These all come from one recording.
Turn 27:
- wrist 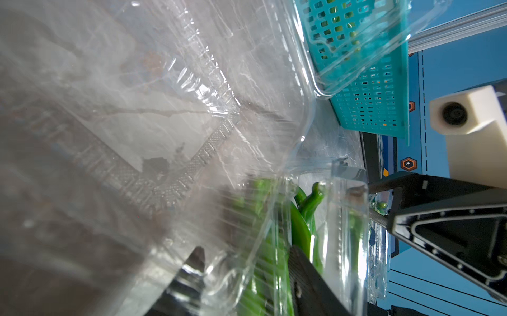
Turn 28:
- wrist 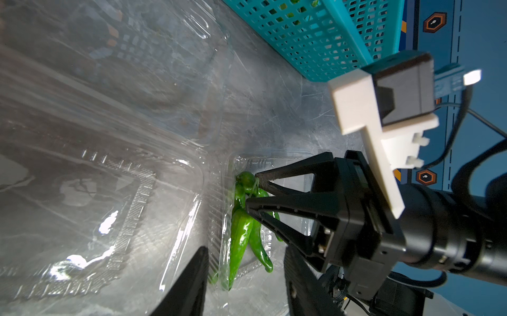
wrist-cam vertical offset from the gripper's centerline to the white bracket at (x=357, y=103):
up 6.7 centimetres
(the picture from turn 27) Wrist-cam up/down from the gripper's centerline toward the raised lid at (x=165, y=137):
up
